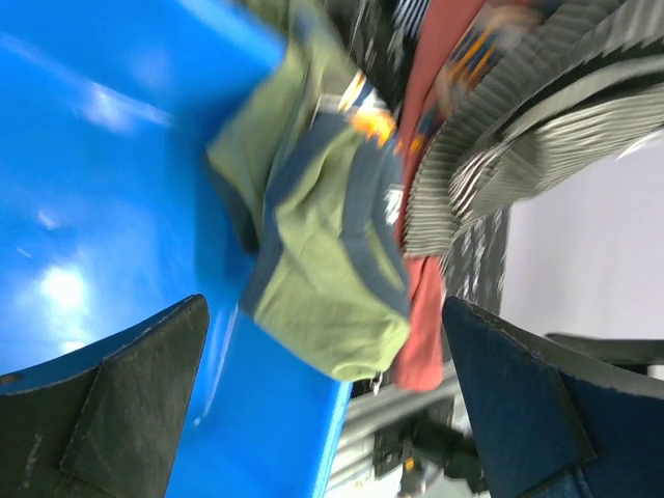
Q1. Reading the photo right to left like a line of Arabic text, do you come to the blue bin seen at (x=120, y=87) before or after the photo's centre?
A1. after

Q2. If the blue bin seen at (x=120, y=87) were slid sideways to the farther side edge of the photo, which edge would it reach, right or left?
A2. right

